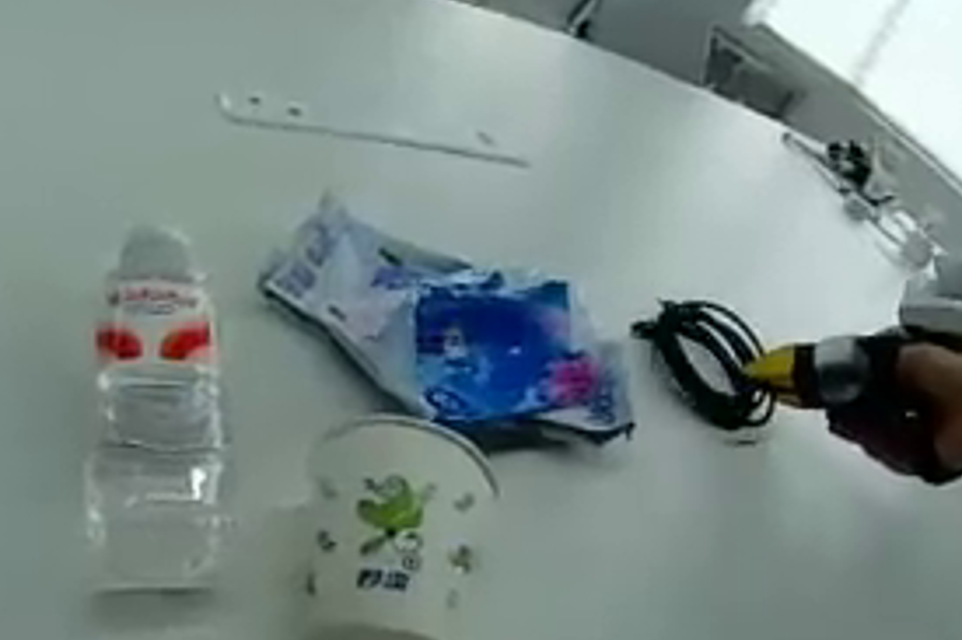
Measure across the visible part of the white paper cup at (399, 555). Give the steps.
Actual size ~ 5.4 cm
Edges: (313, 538), (470, 570)
Size in pixels = sqrt((470 - 313)**2 + (570 - 538)**2) = 160 px
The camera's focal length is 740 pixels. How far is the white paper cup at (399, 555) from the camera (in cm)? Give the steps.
Distance = focal length * actual size / size in pixels = 740 * 5.4 / 160 = 25.0 cm
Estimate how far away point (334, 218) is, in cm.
42.5
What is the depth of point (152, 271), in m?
0.300
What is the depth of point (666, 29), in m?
1.568
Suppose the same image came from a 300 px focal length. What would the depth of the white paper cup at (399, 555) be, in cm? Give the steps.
Distance = focal length * actual size / size in pixels = 300 * 5.4 / 160 = 10.1 cm
